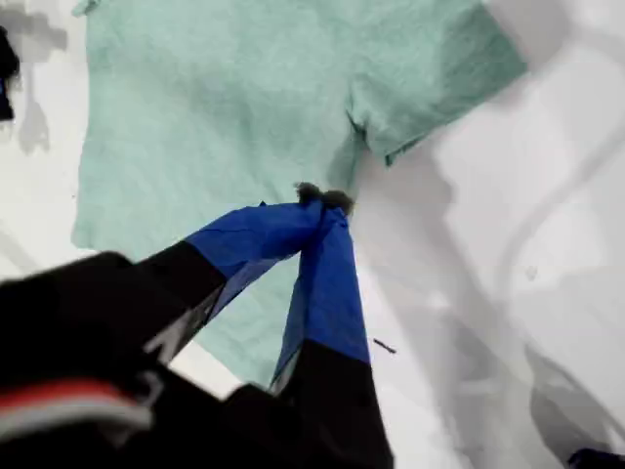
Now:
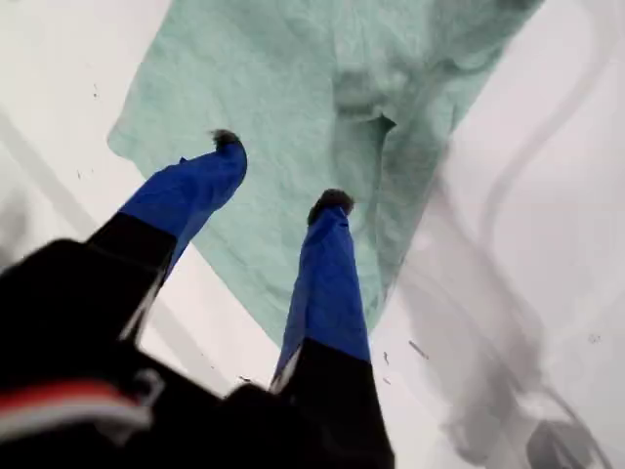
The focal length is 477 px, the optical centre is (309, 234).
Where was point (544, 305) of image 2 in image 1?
[473, 262]
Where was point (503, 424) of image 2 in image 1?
[484, 403]
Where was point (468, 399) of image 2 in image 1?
[442, 386]
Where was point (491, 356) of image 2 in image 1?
[447, 331]
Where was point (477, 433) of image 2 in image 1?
[463, 422]
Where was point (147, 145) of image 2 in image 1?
[102, 231]
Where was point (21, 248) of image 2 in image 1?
hidden
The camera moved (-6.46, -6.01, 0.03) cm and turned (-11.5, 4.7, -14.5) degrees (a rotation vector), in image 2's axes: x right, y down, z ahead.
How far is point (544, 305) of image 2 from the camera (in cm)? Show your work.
Same point in image 1: (473, 262)
Lens distortion: small
Corrected for the turn = (473, 262) rotated by (11.5, -4.7, 14.5) degrees = (431, 202)
Parallax in x = 431 - 544 = -113 px
Pixels from centre = 431 - 309 = 122 px
Depth = (focal length · move right - pixels from centre · move ahead) / parallax = (477 · (-6.46) - 122 · 0.03) / (-113) = (-3081.42 - 3.66) / (-113) = -3085.08 / (-113) = 27.3 cm
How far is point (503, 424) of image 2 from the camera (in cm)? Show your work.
Same point in image 1: (484, 403)
Lens distortion: small
Corrected for the turn = (484, 403) rotated by (11.5, -4.7, 14.5) degrees = (401, 330)
Parallax in x = 401 - 503 = -102 px
Pixels from centre = 401 - 309 = 92 px
Depth = (focal length · move right - pixels from centre · move ahead) / parallax = (477 · (-6.46) - 92 · 0.03) / (-102) = (-3081.42 - 2.76) / (-102) = -3084.18 / (-102) = 30.2 cm
